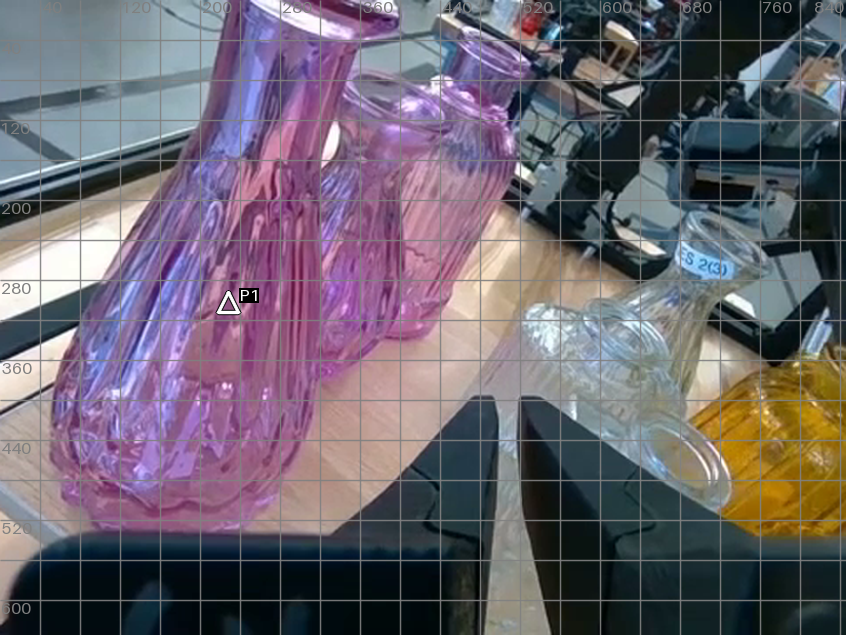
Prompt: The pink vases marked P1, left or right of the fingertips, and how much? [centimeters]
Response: left by 6.2

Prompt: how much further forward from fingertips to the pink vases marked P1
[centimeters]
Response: 2.4

